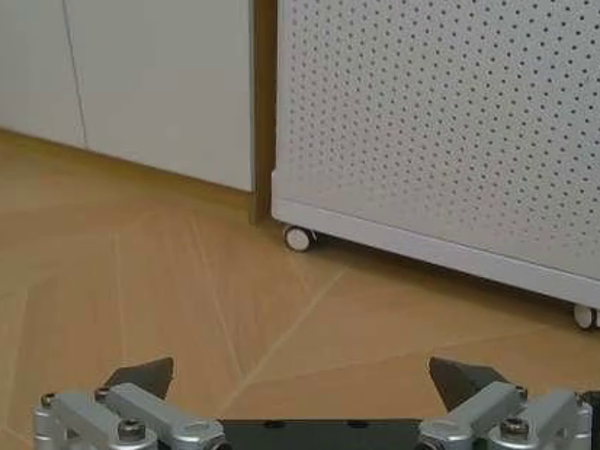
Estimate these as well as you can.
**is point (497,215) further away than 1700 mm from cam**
Nope

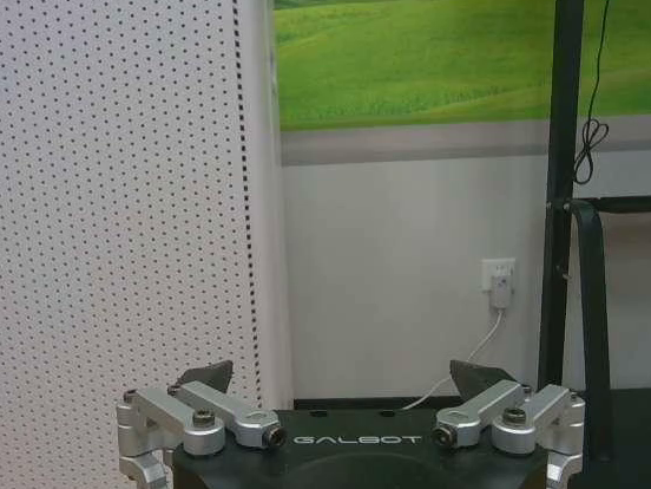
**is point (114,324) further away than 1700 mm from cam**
Nope

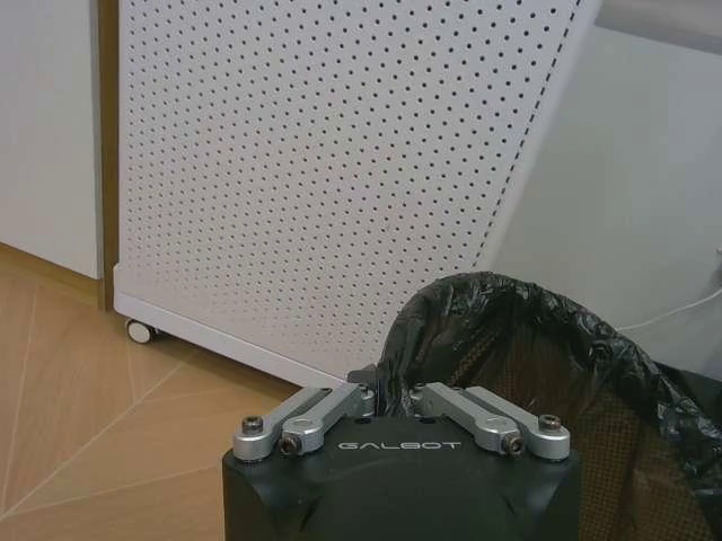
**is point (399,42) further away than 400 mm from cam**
Yep

